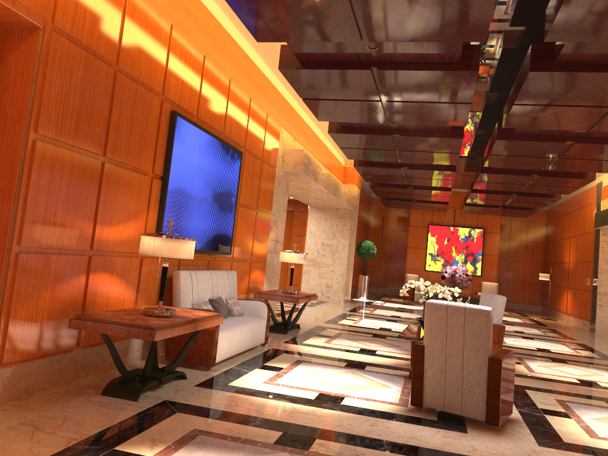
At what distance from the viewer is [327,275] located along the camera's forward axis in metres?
15.5

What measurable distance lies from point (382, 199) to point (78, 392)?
13.8 meters

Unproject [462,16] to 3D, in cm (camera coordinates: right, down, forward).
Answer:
(129, -155, 429)

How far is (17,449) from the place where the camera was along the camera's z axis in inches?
115

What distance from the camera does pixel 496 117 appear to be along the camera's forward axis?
32.4 feet

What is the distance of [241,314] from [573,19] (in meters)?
4.71

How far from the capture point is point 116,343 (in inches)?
194

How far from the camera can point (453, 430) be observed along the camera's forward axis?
13.4 feet

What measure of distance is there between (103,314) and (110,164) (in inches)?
51.6

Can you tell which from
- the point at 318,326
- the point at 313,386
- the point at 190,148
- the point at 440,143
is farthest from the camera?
the point at 318,326

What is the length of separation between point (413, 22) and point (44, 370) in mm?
4076

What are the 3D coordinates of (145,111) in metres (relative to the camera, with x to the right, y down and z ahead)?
(-1.51, -0.91, 5.01)

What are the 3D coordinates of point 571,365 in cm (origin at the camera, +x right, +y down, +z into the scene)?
(401, 238, 790)

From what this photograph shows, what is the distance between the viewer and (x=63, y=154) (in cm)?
397

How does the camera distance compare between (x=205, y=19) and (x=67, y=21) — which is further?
(x=205, y=19)

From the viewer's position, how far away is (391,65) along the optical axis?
5.63 m

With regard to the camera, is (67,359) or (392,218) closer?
(67,359)

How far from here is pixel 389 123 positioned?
318 inches

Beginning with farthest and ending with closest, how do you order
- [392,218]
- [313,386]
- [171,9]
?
[392,218] → [171,9] → [313,386]

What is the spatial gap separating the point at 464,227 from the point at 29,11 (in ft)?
57.5

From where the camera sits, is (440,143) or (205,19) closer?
(205,19)

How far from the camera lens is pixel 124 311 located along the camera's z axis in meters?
4.44

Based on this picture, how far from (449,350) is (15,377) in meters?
3.32
